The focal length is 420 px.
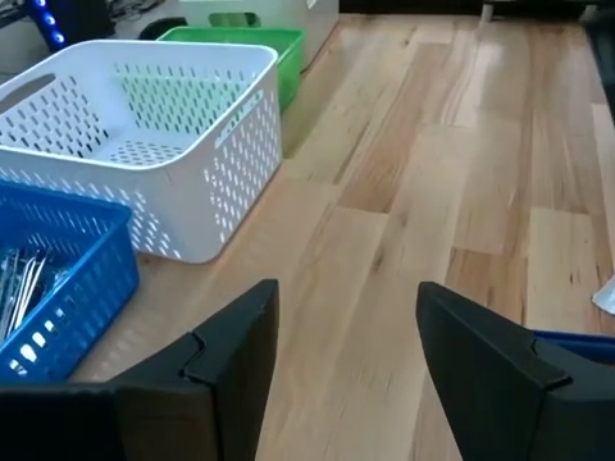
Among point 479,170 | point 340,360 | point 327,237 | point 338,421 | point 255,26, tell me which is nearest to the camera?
point 338,421

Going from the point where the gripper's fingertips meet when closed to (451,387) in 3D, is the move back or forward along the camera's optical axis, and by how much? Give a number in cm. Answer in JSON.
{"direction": "back", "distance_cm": 2.4}

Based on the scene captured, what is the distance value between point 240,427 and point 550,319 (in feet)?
0.653

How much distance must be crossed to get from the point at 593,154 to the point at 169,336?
1.054ft

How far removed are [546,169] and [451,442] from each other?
21.3cm

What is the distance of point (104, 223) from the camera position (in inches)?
9.58

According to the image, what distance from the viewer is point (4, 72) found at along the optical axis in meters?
2.977

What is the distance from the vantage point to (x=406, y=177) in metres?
0.311

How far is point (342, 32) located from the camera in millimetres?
529

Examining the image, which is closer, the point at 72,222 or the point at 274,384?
the point at 274,384

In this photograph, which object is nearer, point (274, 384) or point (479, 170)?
point (274, 384)

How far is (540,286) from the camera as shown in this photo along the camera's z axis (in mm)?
230

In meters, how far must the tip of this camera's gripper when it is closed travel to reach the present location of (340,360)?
0.114

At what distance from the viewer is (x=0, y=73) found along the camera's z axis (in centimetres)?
296.1

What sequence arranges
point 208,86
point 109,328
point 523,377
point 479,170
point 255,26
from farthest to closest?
point 255,26, point 208,86, point 479,170, point 109,328, point 523,377

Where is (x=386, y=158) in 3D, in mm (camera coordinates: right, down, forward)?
(63, -58, 331)

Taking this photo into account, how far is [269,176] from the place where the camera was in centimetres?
32.0

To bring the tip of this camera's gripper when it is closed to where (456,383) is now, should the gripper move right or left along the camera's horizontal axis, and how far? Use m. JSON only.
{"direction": "right", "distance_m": 0.019}

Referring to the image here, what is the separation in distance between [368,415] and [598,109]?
1.067 feet

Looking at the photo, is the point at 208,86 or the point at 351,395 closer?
the point at 351,395

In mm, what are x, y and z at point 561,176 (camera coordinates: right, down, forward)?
(181, -39, 292)

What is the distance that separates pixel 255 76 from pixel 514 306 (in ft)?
0.768

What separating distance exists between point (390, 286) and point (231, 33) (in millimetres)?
319

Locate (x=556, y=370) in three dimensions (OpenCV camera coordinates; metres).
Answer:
(0.037, 0.021, 0.061)

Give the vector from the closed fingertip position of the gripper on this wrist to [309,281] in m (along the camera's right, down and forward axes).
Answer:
(-0.010, 0.011, 0.143)

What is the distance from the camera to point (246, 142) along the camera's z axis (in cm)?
26.7

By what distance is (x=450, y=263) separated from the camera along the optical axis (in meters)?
0.250
